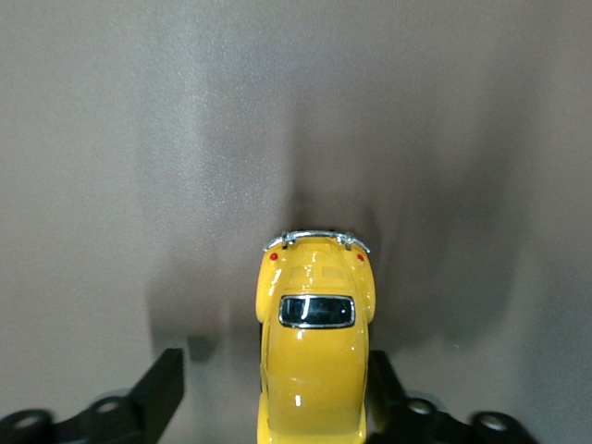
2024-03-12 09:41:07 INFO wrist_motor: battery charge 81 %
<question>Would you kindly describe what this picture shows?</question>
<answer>A small, rounded toy car sits on a plain grey surface, seen from above, with two gripper fingers at the bottom of the view.</answer>
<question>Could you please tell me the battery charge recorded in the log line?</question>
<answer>The recorded battery charge is 81 %.</answer>
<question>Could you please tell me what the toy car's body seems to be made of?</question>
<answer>It seems to be made of glossy painted metal or plastic.</answer>
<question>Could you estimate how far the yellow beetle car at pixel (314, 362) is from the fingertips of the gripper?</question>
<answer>My estimate: 5.5 centimeters.</answer>
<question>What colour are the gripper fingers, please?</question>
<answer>The gripper fingers are black.</answer>
